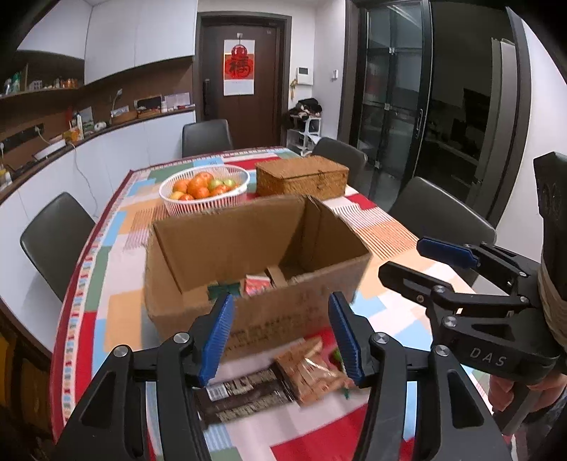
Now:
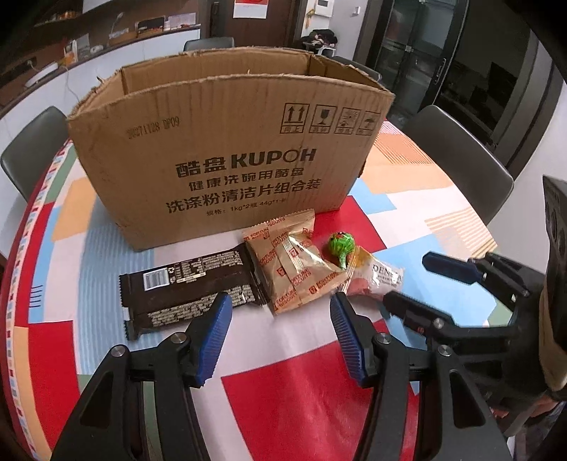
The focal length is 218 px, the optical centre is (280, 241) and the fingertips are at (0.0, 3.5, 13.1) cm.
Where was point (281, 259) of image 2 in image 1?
[302, 374]
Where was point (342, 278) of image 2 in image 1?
[344, 379]
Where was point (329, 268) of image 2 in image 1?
[334, 375]
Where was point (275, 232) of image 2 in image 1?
[296, 355]
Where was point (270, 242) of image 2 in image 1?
[293, 363]
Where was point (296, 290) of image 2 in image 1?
[313, 390]
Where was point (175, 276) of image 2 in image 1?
[231, 389]
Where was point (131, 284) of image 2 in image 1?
[199, 396]
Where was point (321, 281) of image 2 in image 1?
[330, 382]
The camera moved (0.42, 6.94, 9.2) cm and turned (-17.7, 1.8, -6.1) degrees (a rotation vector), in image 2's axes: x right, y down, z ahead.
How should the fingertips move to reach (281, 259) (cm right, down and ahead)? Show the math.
In image 1: (302, 374)
Lens distortion: too large to triangulate
Depth ≈ 16.7 cm
Right of the camera = (x − centre x) × depth ÷ focal length = (281 − 280) × 16.7 ÷ 218 = 0.1 cm
Down from the camera = (y − centre y) × depth ÷ focal length = (259 − 241) × 16.7 ÷ 218 = 1.4 cm
From the fingertips = (right, down, depth) − fingertips = (0.1, 1.4, 16.7) − (0.0, 3.5, 13.1) = (0.1, -2.1, 3.6) cm
Between the fingers? no
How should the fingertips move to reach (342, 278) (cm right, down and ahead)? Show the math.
In image 1: (344, 379)
Lens distortion: too large to triangulate
Depth ≈ 17.3 cm
Right of the camera ≈ 5.1 cm
Down from the camera ≈ 3.1 cm
From the fingertips = (right, down, depth) − fingertips = (5.1, 3.1, 17.3) − (0.0, 3.5, 13.1) = (5.1, -0.4, 4.2) cm
Between the fingers? no
